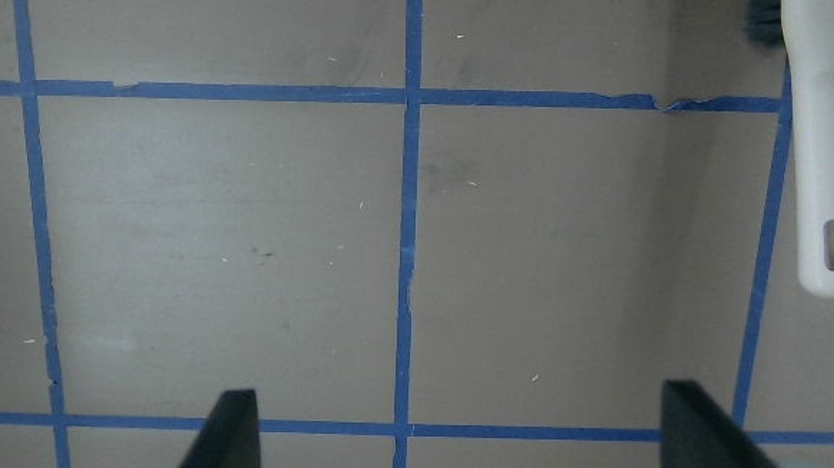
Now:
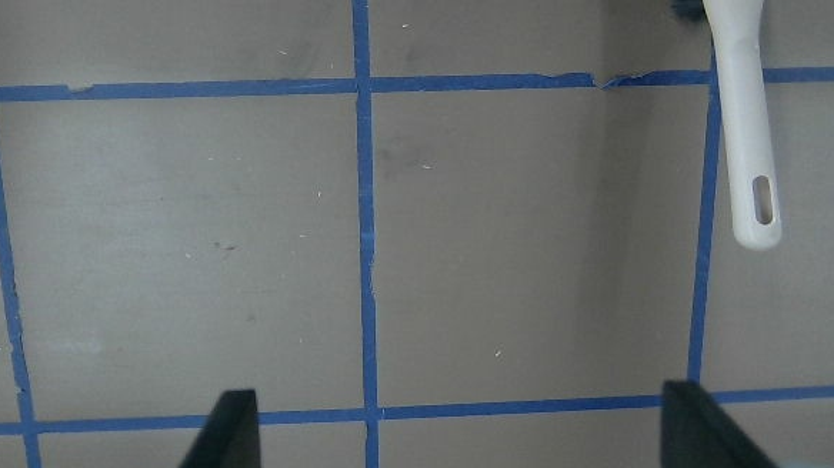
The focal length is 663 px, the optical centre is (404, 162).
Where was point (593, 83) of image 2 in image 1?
[654, 106]
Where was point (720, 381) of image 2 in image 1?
[768, 421]
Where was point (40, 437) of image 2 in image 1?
[70, 430]
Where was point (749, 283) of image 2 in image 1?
[805, 322]
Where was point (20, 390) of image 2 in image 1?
[52, 382]
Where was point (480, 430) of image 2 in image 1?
[512, 453]
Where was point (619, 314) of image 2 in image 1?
[664, 346]
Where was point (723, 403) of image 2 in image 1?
[768, 443]
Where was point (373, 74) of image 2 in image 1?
[424, 86]
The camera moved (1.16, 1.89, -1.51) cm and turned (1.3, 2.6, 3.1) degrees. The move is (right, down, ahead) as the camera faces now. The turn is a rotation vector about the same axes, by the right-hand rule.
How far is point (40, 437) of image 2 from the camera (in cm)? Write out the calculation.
Match in image 1: (70, 430)
Lens distortion: small
With the camera's turn undone = (70, 430) rotated by (-1.3, -2.6, -3.1) degrees = (44, 474)
Disparity in y = 474 - 437 = 37 px
Pixels from centre = 474 - 162 = 312 px
Depth = (focal length * move down - pixels from centre * move ahead) / disparity = (663 * 1.89 - 312 * (-1.51)) / 37 = (1253.07 - (-471.12)) / 37 = 1724.19 / 37 = 46.6 cm
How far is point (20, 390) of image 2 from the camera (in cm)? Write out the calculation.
Match in image 1: (52, 382)
Lens distortion: small
With the camera's turn undone = (52, 382) rotated by (-1.3, -2.6, -3.1) degrees = (23, 425)
Disparity in y = 425 - 390 = 35 px
Pixels from centre = 425 - 162 = 263 px
Depth = (focal length * move down - pixels from centre * move ahead) / disparity = (663 * 1.89 - 263 * (-1.51)) / 35 = (1253.07 - (-397.13)) / 35 = 1650.2 / 35 = 47.1 cm
